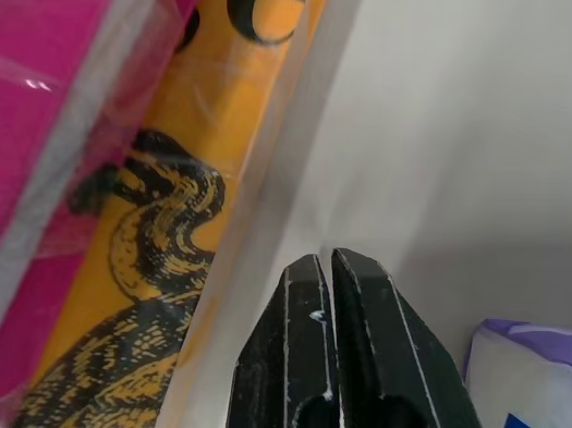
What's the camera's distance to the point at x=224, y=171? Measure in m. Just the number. 0.088
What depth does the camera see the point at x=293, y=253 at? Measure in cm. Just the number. 11.5
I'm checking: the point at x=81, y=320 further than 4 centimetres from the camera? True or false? True.
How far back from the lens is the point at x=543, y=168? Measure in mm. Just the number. 121
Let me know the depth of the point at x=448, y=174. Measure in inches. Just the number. 4.7
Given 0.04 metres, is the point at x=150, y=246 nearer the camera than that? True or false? False.
